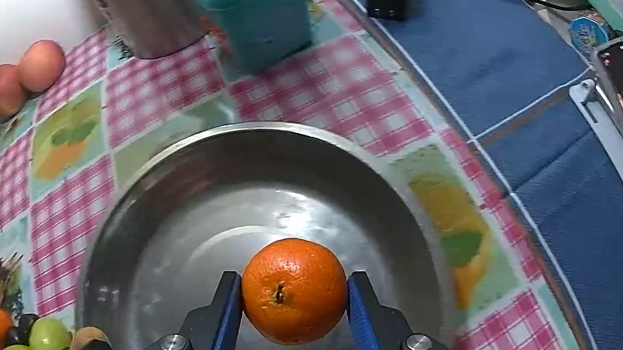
- object width the orange (m): 0.035
- the orange depth value (m): 0.101
